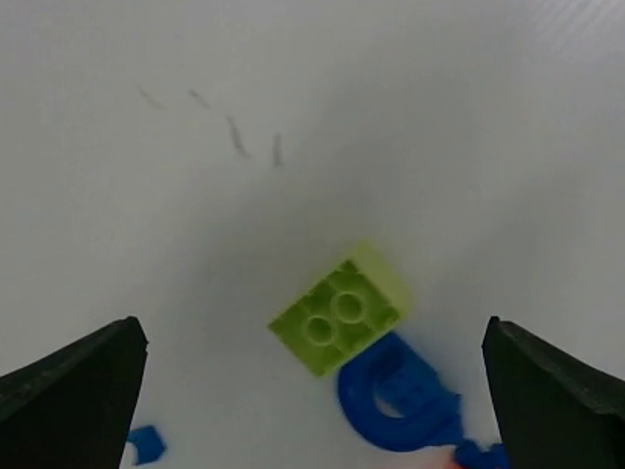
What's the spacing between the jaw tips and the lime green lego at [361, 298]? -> about 0.073 m
